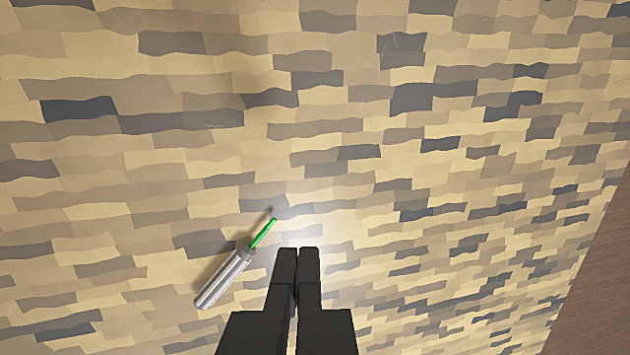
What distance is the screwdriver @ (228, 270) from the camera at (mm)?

208mm from the camera.

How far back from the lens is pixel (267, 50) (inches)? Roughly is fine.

Maybe 7in.

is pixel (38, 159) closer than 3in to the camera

no

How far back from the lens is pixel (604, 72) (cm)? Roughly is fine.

Somewhere near 25cm.

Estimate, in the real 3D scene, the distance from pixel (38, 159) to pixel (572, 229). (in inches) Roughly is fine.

My estimate is 23in.

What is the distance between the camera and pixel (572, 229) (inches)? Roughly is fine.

Somewhere near 13in.

